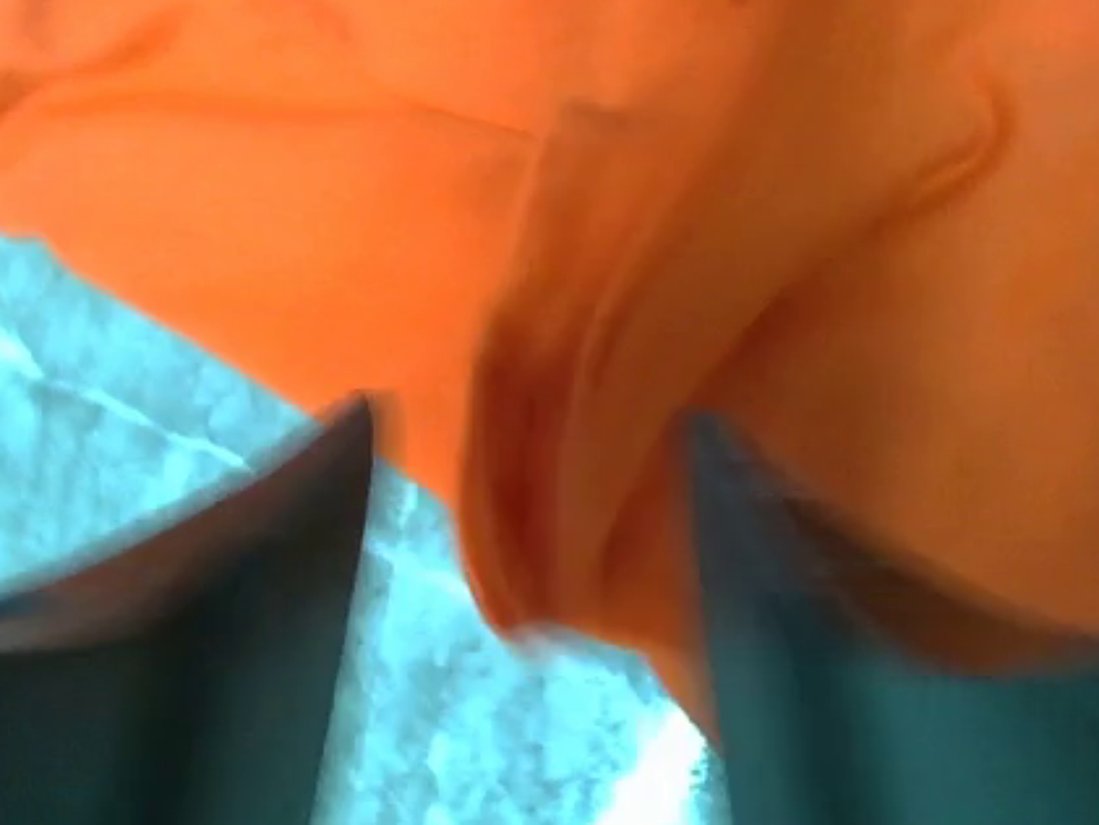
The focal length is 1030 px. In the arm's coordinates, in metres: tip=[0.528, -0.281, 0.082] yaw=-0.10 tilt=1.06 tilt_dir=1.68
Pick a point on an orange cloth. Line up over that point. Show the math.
Orange cloth: at (878, 66)
Going straight down, the gripper lands at: (593, 431)
Offset right in the image ≈ 0.048 m
Offset up in the image ≈ 0.062 m
Image right, in the arm's axes = (cos(yaw), sin(yaw)) = (cos(-0.10), sin(-0.10)) = (0.995, -0.100)
Image up, in the arm's axes = (-sin(yaw), cos(yaw)) = (0.100, 0.995)
Move = offset right × image right + offset up × image up = 0.048 × (0.995, -0.100) + 0.062 × (0.100, 0.995) = (0.054, 0.057) m
New position = tip + move = (0.528, -0.281) + (0.054, 0.057) = (0.582, -0.224) m
Length of the move = √(0.054² + 0.057²) = 0.079 m
Lined up before the move (within 0.02 m)? 0.079 ≥ 0.02, so no
